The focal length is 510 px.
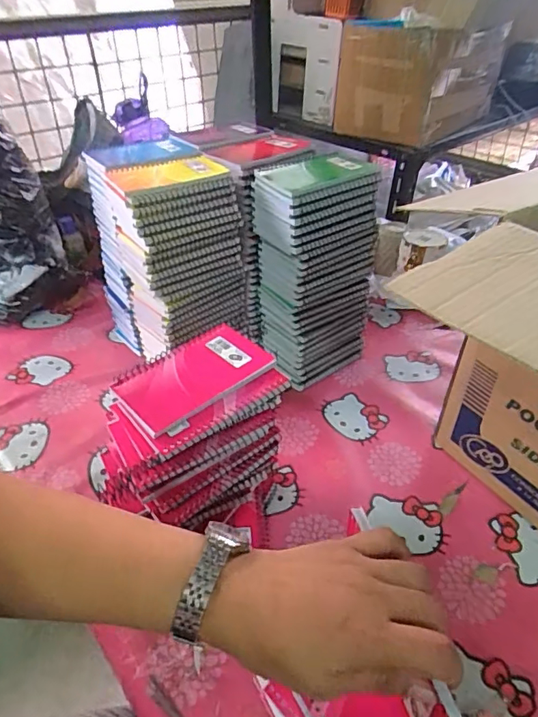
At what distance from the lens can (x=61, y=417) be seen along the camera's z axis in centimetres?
67.2

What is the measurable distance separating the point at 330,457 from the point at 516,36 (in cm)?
116.5

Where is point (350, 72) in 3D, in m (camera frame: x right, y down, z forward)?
(0.173, -0.607, 1.075)

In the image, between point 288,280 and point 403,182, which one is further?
point 403,182

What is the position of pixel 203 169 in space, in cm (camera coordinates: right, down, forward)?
(-7.8, -22.8, 61.0)

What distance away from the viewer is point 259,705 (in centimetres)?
41.3

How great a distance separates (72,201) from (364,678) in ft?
3.132

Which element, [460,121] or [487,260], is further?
[460,121]

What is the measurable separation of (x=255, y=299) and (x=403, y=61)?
0.620m

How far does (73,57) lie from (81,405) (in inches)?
31.93

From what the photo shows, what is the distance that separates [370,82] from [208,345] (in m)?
0.819

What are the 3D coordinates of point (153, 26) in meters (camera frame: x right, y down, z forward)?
(-0.249, -0.713, 1.088)

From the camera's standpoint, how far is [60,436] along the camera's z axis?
2.124 ft

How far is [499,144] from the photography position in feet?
5.637

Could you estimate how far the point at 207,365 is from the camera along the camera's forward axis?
0.470 meters

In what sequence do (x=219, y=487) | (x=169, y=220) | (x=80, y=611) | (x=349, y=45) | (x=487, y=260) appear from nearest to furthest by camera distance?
(x=80, y=611) → (x=487, y=260) → (x=219, y=487) → (x=169, y=220) → (x=349, y=45)

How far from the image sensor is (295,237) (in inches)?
23.03

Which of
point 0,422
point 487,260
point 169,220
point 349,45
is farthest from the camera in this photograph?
point 349,45

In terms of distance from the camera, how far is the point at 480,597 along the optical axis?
18.93 inches

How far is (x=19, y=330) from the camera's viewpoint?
2.730 ft

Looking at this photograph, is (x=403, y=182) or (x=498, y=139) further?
(x=498, y=139)

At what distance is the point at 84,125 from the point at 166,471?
0.848 metres

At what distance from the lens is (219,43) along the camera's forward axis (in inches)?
46.97
